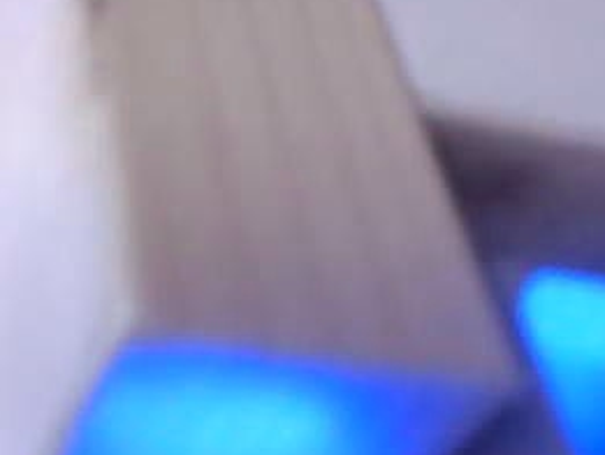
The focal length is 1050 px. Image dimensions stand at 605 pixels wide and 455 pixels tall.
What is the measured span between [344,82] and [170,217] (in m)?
0.021

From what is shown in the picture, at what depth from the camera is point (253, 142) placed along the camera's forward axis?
6.5cm

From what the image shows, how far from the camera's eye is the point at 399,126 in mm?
72

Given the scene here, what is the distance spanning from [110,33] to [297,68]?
0.51 inches

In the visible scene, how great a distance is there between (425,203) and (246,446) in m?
0.019

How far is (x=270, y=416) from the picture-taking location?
0.058 metres

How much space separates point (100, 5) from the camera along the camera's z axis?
70 mm

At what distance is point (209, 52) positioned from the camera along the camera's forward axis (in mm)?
70

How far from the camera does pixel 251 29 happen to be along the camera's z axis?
7.4 cm

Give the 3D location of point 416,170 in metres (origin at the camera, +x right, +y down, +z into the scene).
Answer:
(0.007, -0.004, 0.070)

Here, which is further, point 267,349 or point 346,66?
point 346,66

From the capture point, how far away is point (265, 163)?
64 millimetres

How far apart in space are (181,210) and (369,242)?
0.012 metres

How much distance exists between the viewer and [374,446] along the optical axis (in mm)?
62

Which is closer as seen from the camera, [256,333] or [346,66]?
[256,333]

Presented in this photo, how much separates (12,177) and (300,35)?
0.025 m

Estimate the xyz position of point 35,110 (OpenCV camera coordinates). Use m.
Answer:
(-0.019, -0.009, 0.076)

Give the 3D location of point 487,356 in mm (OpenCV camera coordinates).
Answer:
(10, 7, 61)

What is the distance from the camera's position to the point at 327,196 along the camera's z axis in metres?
0.064
